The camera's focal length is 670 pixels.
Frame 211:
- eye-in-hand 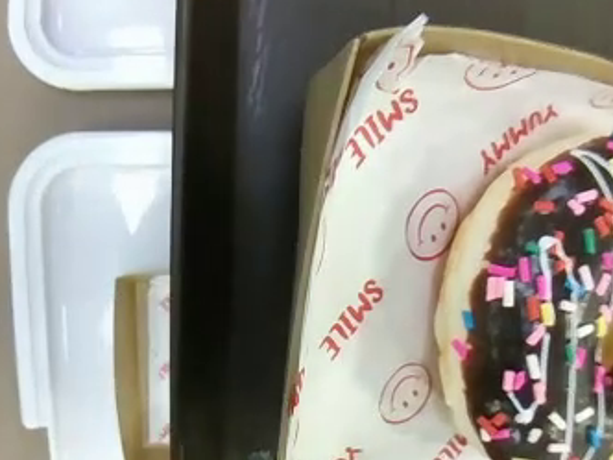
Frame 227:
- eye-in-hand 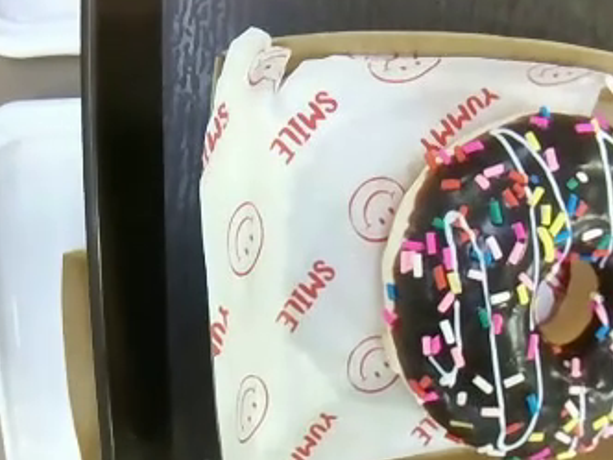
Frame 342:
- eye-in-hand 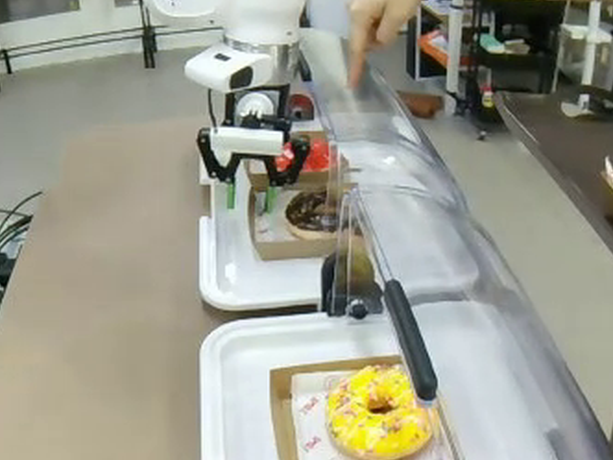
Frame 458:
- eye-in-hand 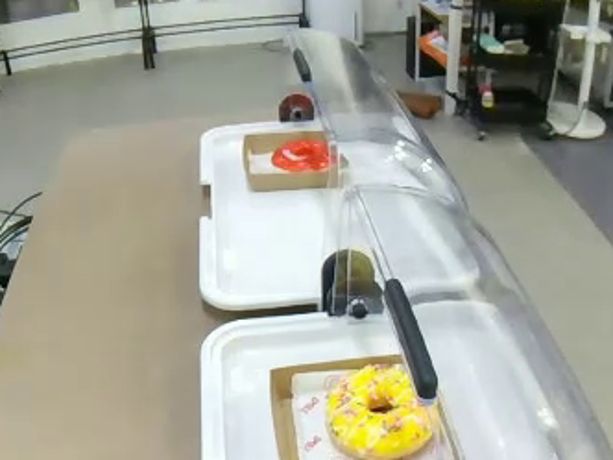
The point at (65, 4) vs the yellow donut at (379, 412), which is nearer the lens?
the yellow donut at (379, 412)
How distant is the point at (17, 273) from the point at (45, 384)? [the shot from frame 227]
7.1 centimetres
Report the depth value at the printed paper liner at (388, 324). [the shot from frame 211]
17.9 centimetres
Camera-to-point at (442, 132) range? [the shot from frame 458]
323.3 centimetres
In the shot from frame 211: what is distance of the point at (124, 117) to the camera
38.9 centimetres
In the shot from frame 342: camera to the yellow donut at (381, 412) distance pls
54.7 centimetres
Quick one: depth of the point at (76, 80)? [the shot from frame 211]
36.1 centimetres
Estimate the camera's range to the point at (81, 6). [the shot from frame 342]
420.6 centimetres
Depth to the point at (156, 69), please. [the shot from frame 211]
36.9 centimetres
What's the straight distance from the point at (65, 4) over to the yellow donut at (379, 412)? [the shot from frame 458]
433.3 centimetres
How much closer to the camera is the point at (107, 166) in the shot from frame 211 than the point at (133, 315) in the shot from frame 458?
33.1 centimetres
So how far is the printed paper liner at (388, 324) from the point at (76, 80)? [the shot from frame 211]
26.2 centimetres
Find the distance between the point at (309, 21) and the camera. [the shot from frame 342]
437.9 centimetres
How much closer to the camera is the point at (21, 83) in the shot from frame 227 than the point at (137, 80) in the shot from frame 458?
365.6 centimetres
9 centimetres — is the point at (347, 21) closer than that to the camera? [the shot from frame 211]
nope
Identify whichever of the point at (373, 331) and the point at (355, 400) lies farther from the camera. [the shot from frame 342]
the point at (373, 331)
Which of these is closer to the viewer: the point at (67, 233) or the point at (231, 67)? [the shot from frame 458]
the point at (67, 233)
